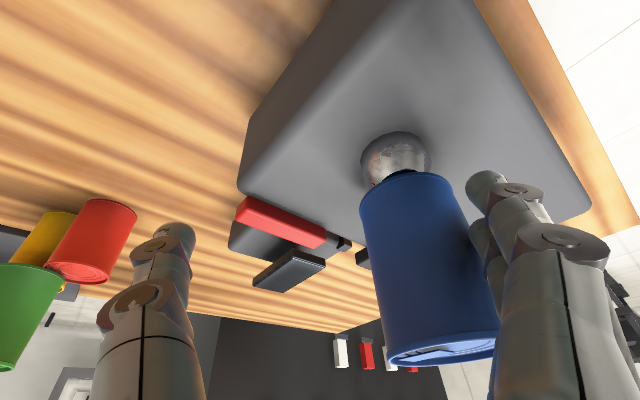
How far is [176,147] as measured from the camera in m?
0.29

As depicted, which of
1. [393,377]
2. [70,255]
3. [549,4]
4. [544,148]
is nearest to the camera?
[544,148]

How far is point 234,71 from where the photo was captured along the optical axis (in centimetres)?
22.9

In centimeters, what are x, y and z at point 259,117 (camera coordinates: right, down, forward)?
(-5.1, -7.0, 22.4)

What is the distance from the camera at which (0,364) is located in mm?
242

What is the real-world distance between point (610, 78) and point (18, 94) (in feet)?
5.56

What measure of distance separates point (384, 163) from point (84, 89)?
10.56 inches

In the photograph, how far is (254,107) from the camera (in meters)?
0.26

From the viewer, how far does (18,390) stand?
2.52 metres

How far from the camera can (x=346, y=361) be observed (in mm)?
1093

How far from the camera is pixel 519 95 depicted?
152 mm

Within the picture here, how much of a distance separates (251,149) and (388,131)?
103 mm

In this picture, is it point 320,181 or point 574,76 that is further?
point 574,76

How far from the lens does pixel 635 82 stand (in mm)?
1080

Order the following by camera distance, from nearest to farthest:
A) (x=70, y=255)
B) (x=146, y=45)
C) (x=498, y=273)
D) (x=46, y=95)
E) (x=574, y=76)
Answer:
(x=498, y=273) < (x=146, y=45) < (x=46, y=95) < (x=70, y=255) < (x=574, y=76)

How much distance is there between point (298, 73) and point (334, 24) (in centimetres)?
3.8

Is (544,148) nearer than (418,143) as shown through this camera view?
No

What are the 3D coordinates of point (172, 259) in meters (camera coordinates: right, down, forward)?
(-0.055, 0.022, 0.100)

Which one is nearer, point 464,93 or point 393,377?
point 464,93

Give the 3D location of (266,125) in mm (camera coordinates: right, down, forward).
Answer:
(-40, -55, 197)

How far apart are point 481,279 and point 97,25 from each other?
30.0 centimetres

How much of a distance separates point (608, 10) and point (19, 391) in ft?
15.81

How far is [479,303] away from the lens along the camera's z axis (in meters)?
0.11
